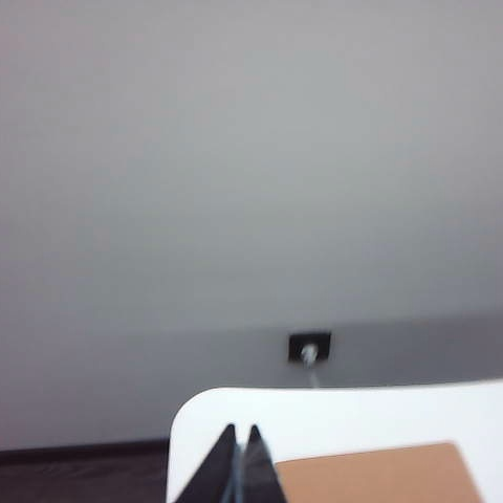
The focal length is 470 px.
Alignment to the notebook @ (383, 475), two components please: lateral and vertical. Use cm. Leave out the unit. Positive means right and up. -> 9.7, -31.9
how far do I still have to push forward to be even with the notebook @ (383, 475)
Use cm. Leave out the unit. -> 22.7
